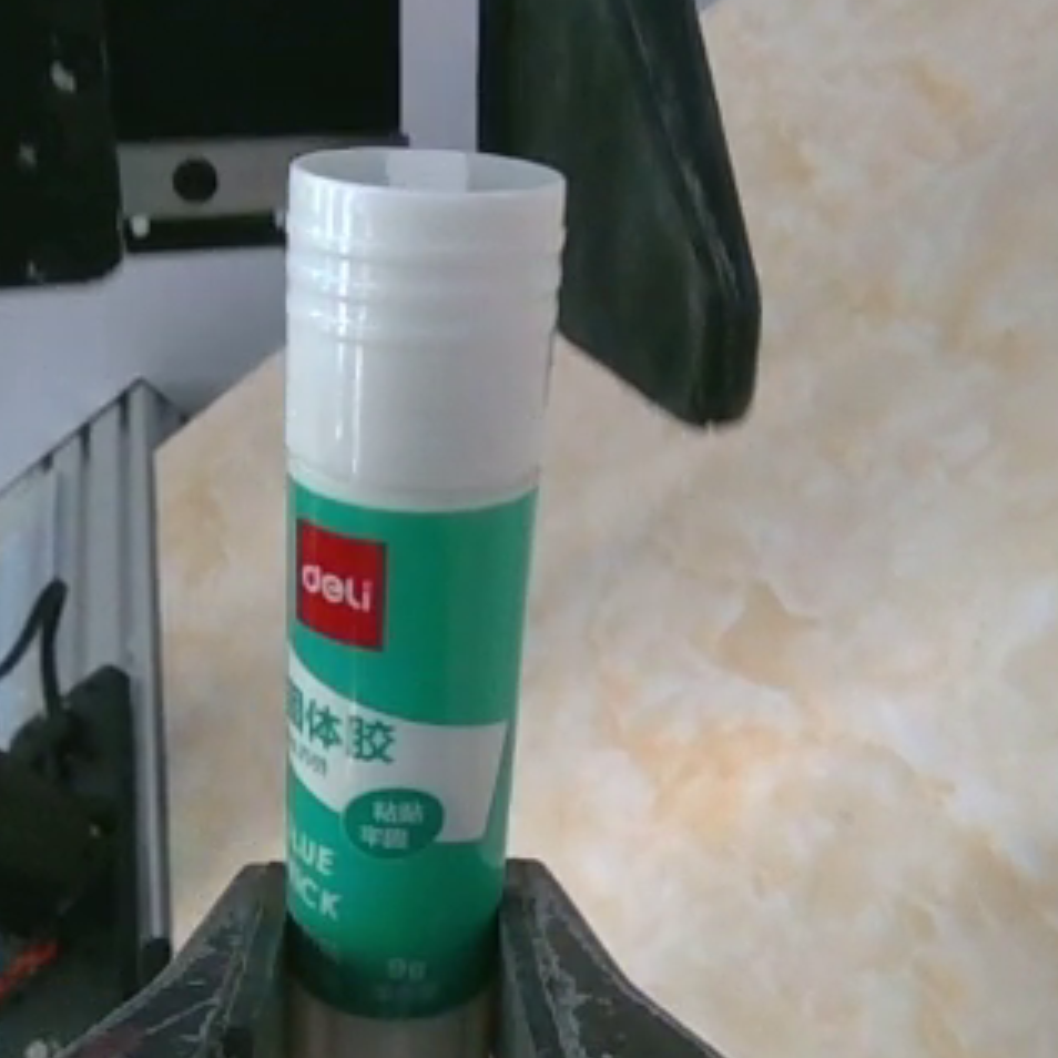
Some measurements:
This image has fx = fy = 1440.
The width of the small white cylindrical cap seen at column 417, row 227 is 1.8 cm.
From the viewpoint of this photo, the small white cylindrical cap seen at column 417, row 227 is 9.4 cm away.
